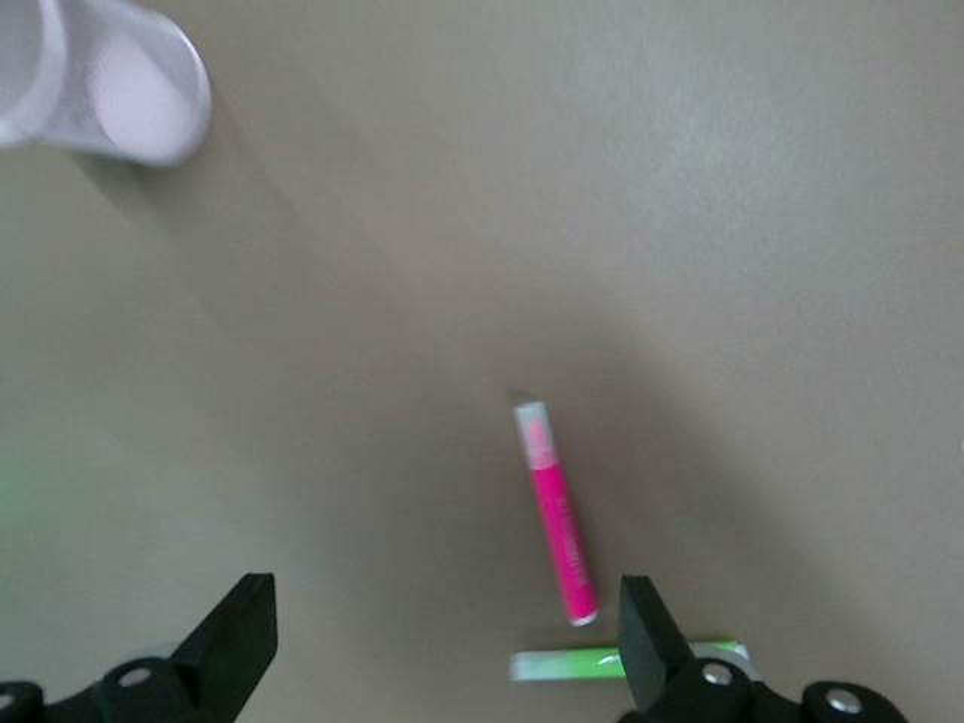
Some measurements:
distance left right from fingers to the lime-green pen seen at (565, 663)?
right: 5.7 centimeters
In this wrist-cam shot, is the pink cup seen at (128, 98) right of the fingers?
no
How far do you have to raise or lower the gripper, in its own frame, to point straight at the lime-green pen seen at (565, 663)?
down: 12.8 centimeters
Sideways move to line up with the pink marker seen at (556, 514), please.
right: 4.9 centimeters
Please report the distance between the lens and the pink marker seen at (556, 514).
32.6 centimeters
Approach-axis distance from fingertips to the lime-green pen seen at (565, 663), please.
16.8 centimeters
